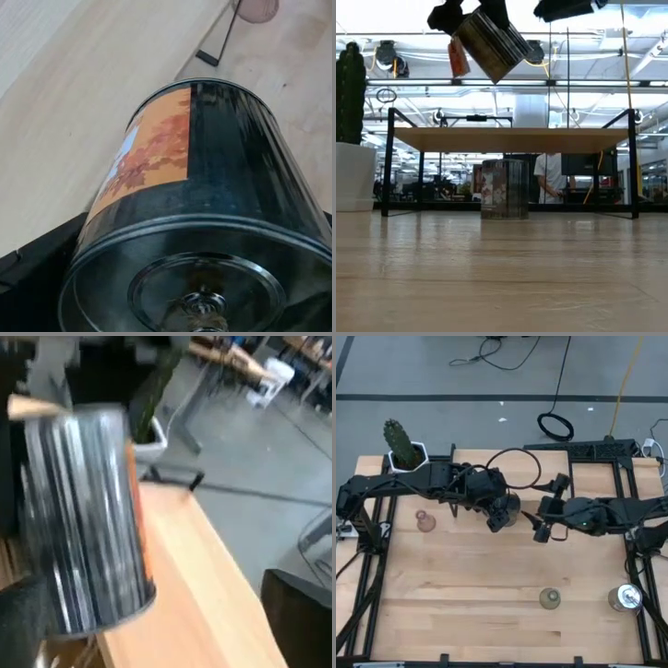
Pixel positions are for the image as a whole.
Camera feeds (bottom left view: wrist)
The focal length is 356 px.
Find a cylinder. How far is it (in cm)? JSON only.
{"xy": [86, 522], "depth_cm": 14.0}
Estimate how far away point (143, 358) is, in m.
0.180
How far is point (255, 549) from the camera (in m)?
2.416
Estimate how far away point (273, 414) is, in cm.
487.8
